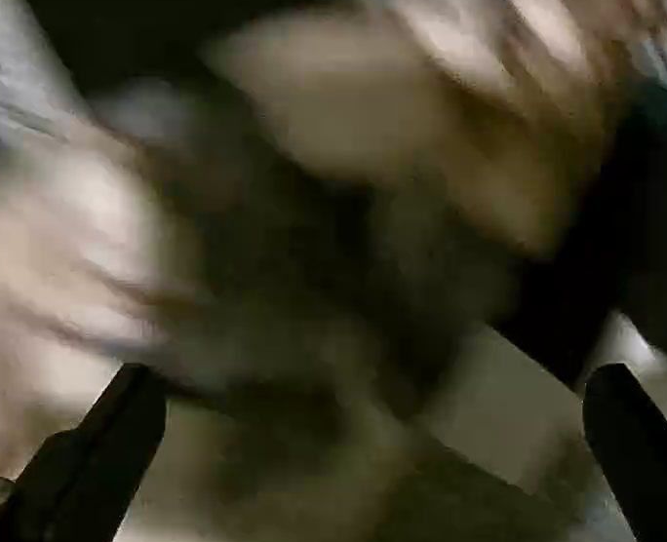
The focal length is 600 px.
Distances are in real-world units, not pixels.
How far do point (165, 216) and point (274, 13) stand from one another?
0.157ft

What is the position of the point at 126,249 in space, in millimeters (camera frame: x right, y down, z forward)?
(-41, -4, 112)

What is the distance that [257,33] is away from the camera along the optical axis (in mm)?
116

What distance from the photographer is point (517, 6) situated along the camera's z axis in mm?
126

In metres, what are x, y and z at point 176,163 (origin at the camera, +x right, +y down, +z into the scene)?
(-0.032, -0.021, 0.115)

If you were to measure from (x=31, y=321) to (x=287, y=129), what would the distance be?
66 mm

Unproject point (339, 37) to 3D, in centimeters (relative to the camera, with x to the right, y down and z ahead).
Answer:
(0.1, -4.9, 11.9)

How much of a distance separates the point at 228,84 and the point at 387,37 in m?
0.04

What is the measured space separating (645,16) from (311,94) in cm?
9.3

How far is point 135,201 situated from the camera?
11.2 centimetres

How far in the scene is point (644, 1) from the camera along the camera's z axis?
0.13 meters

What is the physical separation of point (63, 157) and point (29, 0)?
1.43 inches

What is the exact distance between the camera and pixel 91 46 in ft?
0.36

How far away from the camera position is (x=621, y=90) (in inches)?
5.29

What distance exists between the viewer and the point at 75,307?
0.360ft

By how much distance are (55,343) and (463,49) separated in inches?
4.21

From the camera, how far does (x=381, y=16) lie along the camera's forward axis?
11.9 cm

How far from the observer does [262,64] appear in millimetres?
117
